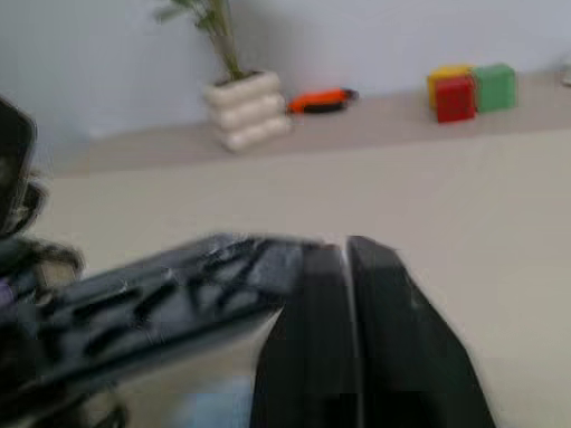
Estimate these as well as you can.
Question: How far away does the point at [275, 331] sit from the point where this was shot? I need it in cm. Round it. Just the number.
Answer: 7

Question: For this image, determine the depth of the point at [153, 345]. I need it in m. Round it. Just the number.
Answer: 0.10

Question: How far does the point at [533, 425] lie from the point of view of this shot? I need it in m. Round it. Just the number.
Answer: 0.15

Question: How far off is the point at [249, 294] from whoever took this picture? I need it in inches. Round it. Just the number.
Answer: 4

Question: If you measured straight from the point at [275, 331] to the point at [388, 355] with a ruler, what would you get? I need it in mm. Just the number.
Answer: 19

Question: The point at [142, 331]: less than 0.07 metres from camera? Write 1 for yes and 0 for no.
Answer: 0

